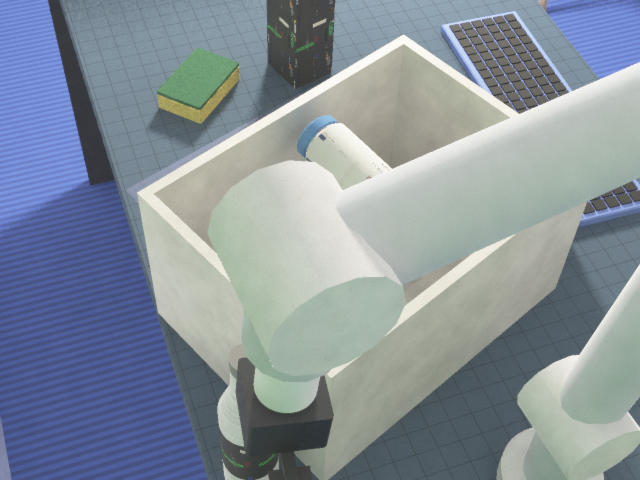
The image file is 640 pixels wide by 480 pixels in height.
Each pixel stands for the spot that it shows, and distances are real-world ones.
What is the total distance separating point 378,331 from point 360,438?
1.713 feet

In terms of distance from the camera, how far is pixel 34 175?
226.1cm

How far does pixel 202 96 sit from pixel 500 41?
1.567 ft

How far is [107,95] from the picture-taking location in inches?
56.21

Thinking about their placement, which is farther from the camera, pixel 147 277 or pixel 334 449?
pixel 147 277

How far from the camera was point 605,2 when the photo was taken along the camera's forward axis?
2.743 meters

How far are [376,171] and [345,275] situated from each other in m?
0.564

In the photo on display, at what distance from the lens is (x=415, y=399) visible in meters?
1.098

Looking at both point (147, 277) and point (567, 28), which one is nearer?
point (147, 277)

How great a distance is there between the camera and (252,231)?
0.526 meters

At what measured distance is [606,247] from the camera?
1.272 meters

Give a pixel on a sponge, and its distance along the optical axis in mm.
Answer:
[198,85], 1399 mm

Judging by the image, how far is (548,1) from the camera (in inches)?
107.81

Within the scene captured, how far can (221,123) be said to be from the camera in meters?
1.397

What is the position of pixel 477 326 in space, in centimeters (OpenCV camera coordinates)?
(17.8, 9.8, 109.5)

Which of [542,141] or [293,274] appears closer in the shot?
[293,274]

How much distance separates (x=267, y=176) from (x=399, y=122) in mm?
756

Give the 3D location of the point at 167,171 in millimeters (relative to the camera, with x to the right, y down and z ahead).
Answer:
(-211, -95, 1334)
